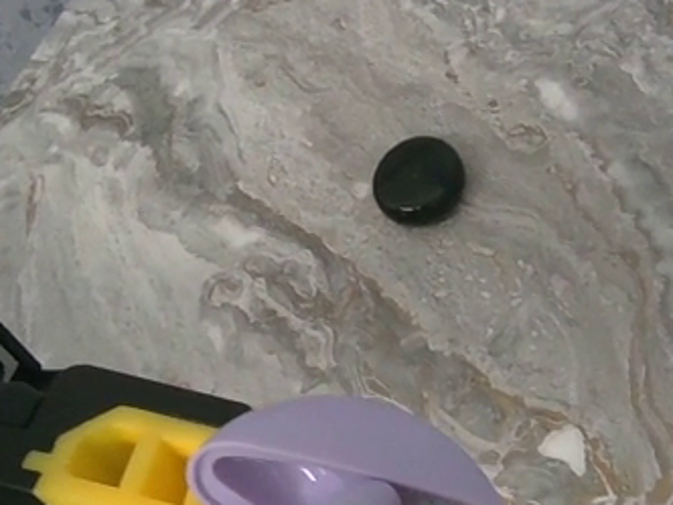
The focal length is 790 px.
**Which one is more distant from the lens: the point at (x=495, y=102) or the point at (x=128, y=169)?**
point at (x=128, y=169)

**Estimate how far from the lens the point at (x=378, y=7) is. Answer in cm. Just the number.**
49.6

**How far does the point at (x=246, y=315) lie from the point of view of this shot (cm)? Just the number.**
44.3

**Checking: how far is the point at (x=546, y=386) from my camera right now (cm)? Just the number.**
35.3

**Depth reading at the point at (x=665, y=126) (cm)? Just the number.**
37.8

